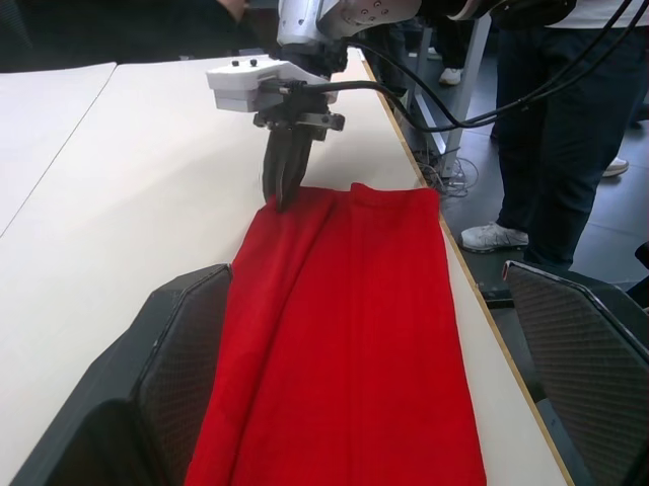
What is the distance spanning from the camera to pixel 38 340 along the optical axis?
0.932 ft

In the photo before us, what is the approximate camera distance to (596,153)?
0.85 meters

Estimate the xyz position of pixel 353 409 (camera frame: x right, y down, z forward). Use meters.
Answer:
(0.017, 0.097, 0.230)

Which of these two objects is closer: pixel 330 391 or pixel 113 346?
pixel 113 346

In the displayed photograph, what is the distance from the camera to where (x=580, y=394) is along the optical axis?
0.07m

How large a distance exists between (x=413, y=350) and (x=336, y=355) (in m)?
0.05

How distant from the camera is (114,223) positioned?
37.2cm

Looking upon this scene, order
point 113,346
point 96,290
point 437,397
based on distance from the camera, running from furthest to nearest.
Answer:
point 96,290 > point 437,397 > point 113,346

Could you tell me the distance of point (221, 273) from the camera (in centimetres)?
9.2

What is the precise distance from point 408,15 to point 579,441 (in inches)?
12.14

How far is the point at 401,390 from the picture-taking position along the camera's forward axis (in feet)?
0.77

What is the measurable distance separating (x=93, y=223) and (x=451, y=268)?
326 millimetres

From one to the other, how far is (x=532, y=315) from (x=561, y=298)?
0.01 meters

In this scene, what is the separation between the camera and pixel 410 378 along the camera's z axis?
240 mm

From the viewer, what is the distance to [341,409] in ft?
0.76

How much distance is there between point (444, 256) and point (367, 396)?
130mm

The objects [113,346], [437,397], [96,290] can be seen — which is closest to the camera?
[113,346]

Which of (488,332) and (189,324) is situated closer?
(189,324)

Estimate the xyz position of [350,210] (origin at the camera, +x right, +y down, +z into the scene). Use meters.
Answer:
(0.023, -0.029, 0.361)

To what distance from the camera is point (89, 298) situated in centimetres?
30.9

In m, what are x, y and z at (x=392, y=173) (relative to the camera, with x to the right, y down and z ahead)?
(0.069, -0.069, 0.404)

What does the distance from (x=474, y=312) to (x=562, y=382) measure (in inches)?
8.13
